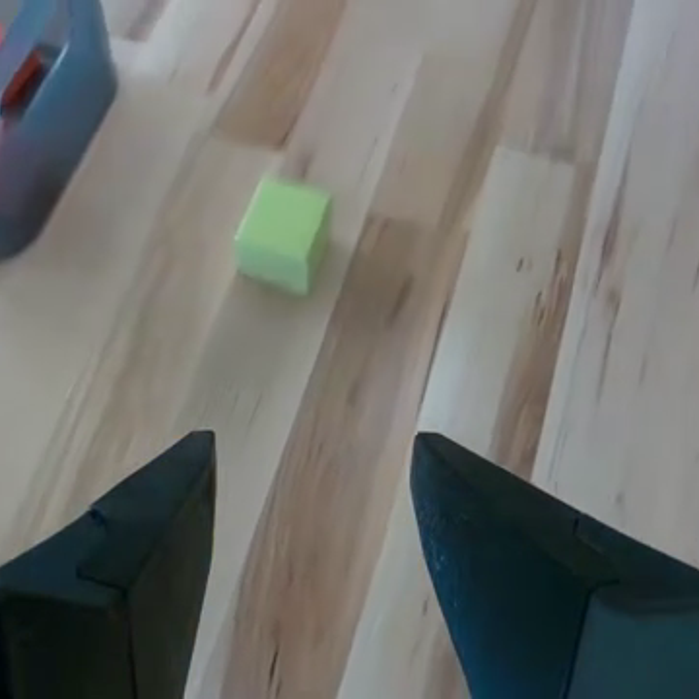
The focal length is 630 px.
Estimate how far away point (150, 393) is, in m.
0.245
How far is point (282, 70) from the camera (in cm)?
29.8
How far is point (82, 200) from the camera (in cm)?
28.0
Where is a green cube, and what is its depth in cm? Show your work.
Position in the image: (282, 235)
Opposite edges: (266, 282), (299, 180)
Size in pixels = √((299 - 266)² + (282 - 180)²) = 107 px
Actual size ≈ 4.1 cm
Distance = focal length × actual size / size in pixels = 630 × 4.1 / 107 = 24.1 cm
